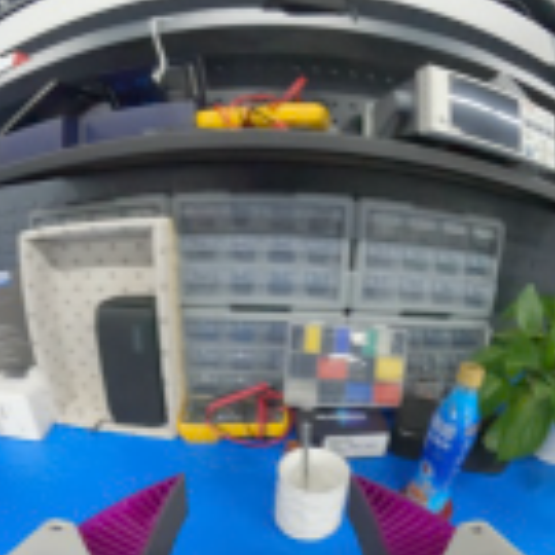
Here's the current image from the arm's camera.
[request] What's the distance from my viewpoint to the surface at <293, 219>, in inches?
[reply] 18.7 inches
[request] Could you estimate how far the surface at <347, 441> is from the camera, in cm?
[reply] 42.4 centimeters
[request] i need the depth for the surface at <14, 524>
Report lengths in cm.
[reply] 25.4 centimeters
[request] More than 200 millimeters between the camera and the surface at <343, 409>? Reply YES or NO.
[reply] YES
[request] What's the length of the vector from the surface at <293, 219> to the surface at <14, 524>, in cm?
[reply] 53.2 centimeters
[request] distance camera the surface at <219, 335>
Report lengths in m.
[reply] 0.507 meters
